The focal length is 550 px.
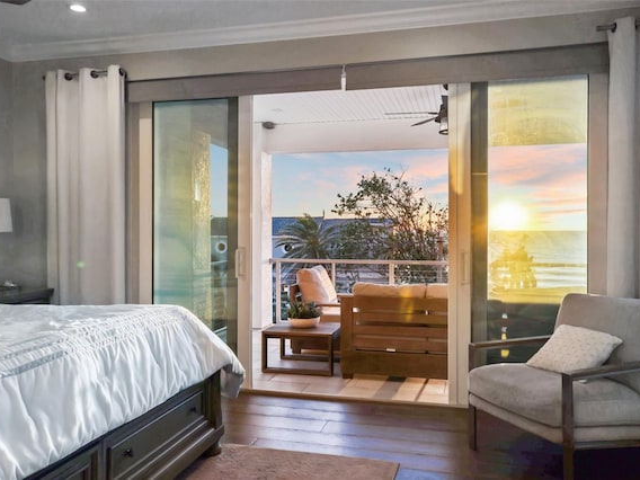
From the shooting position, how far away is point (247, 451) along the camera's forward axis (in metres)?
3.05

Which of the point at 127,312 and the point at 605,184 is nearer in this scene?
the point at 127,312

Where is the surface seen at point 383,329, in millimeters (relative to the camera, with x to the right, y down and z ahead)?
(519, 729, 4473)

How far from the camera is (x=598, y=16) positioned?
3368 millimetres

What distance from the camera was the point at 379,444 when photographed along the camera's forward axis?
124 inches

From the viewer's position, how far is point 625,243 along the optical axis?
10.6 feet

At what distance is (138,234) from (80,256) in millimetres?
447

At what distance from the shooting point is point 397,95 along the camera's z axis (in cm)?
574

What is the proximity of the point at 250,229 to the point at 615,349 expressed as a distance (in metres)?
2.52

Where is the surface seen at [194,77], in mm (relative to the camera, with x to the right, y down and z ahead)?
(-937, -1216, 4125)

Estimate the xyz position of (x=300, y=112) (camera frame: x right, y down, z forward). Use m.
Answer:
(-0.24, -1.55, 6.67)

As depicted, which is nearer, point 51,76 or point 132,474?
point 132,474

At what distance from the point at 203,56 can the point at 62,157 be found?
1.33 meters

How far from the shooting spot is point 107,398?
2.03 metres

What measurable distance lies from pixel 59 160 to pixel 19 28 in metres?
0.96

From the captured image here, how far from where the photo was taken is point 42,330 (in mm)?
2167

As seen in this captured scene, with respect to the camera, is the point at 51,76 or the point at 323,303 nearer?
the point at 51,76

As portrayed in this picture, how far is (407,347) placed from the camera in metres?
4.40

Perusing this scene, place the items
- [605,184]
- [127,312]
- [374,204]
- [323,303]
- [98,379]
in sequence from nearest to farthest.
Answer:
1. [98,379]
2. [127,312]
3. [605,184]
4. [323,303]
5. [374,204]

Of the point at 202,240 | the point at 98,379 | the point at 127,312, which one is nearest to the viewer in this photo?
the point at 98,379

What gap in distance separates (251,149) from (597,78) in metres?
2.41

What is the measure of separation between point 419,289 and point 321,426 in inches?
58.5

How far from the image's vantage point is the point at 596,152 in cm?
347
